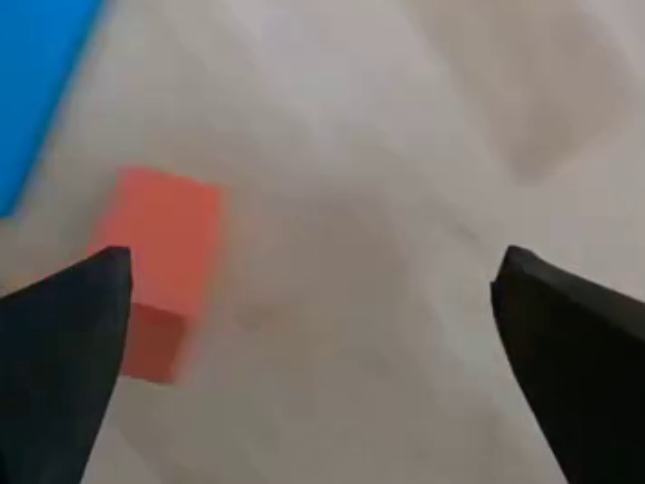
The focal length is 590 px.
Operator: If I stand where the camera is, which way do I move my hand to go from the blue block at (37, 20) to the red block at (162, 218), right or left?
Robot: Right
Operator: If the photo were rotated 180 degrees, would the red block at (162, 218) be to the left or right of the blue block at (37, 20)?
Robot: Left
Operator: If the robot must leave behind whichever item appears nearer the bottom of the photo, which of the red block at (162, 218) or the blue block at (37, 20) does it take?
Robot: The blue block
